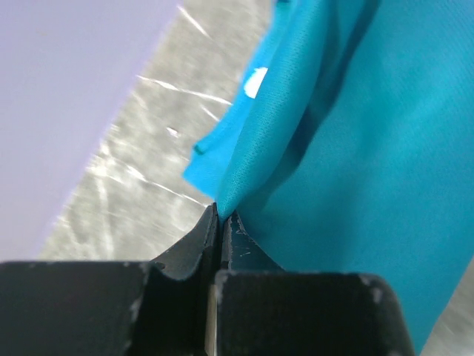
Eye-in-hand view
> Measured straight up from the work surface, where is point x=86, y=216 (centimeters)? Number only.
0.0
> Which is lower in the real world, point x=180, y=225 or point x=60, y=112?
point x=180, y=225
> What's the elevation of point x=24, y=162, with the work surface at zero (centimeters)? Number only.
5.9
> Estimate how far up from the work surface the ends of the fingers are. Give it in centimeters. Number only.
9.1
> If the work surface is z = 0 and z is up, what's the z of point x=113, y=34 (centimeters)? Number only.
4.4
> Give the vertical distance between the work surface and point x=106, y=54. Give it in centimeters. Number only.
4.1
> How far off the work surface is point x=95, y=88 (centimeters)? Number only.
3.3
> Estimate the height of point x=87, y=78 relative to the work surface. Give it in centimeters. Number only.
4.5
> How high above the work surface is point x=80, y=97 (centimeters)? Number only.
4.2
